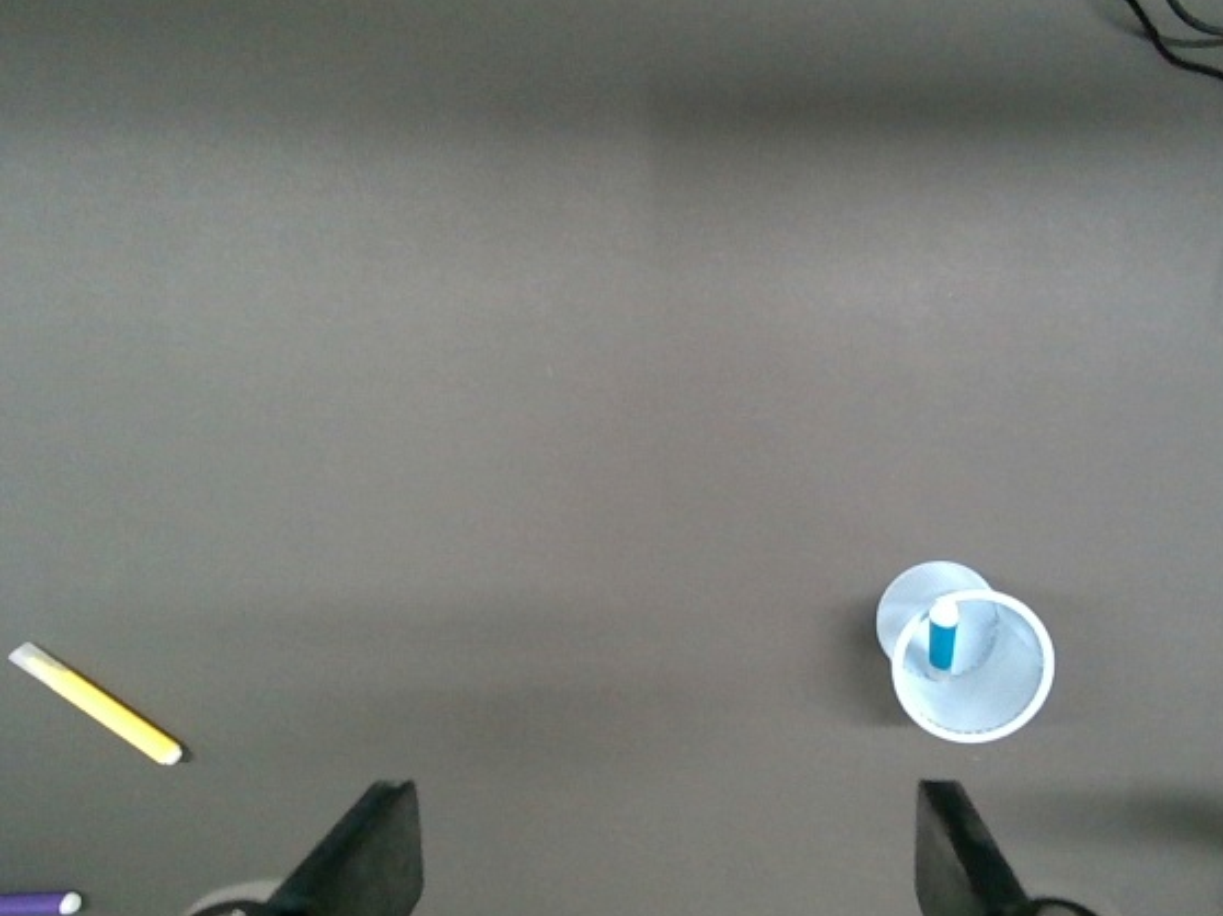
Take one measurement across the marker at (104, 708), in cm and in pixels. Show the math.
True size ~ 13.5 cm
Opposite edges: (17, 648), (178, 759)
Size in pixels = sqrt((178 - 17)**2 + (759 - 648)**2) = 196 px
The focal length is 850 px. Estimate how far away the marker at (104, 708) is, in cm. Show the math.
Distance from the camera = focal length * true size / size in pixels = 850 * 13.5 / 196 = 58.5 cm
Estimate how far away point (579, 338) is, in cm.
55.0
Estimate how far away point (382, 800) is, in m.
0.14
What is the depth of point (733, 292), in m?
0.54
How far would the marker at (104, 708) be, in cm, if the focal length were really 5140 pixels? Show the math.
Distance from the camera = focal length * true size / size in pixels = 5140 * 13.5 / 196 = 354.0 cm
